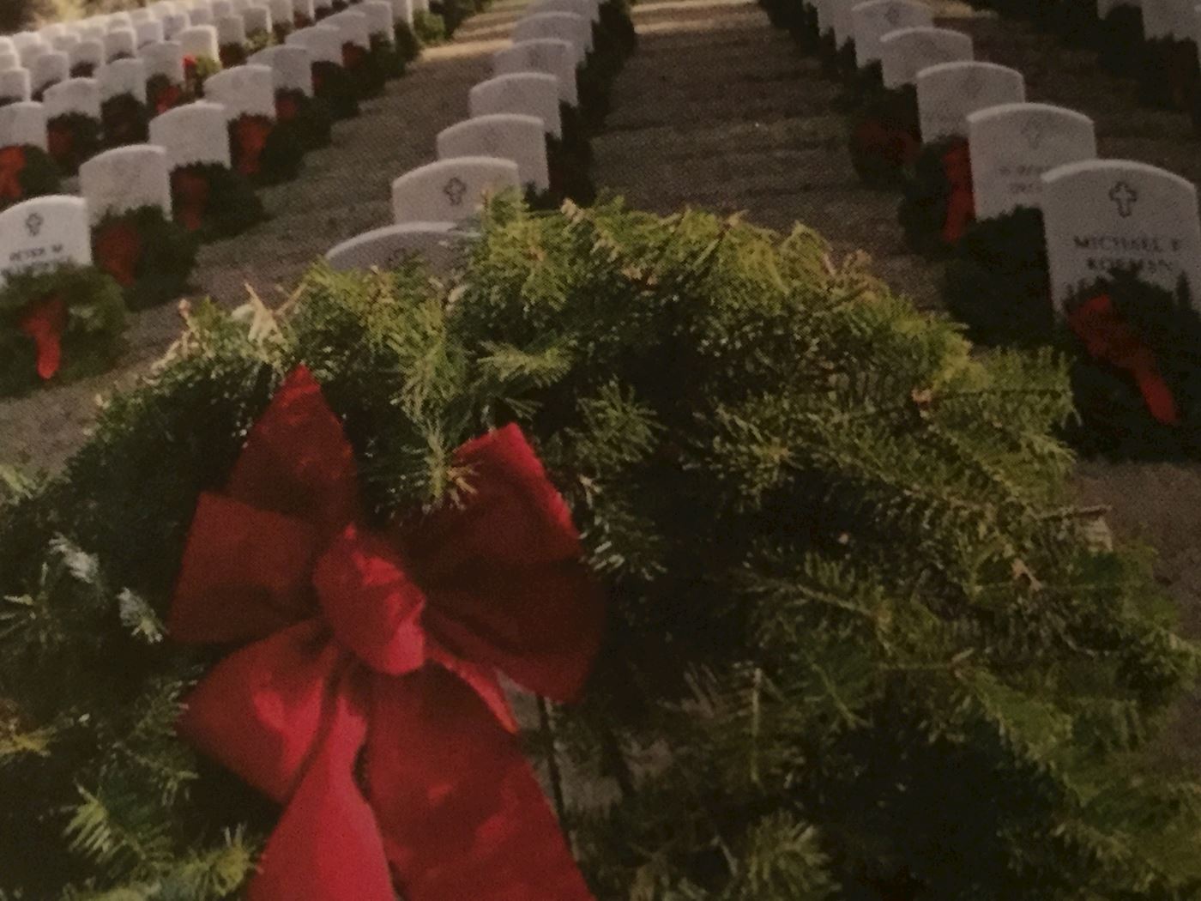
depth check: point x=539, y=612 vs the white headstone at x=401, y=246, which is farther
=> white headstone at x=401, y=246
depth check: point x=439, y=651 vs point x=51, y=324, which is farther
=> point x=51, y=324
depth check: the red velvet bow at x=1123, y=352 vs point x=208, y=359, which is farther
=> red velvet bow at x=1123, y=352
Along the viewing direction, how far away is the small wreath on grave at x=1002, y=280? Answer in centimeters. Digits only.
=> 474
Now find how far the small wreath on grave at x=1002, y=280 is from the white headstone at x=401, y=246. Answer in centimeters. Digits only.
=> 140
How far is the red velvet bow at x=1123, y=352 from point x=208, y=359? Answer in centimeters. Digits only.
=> 228
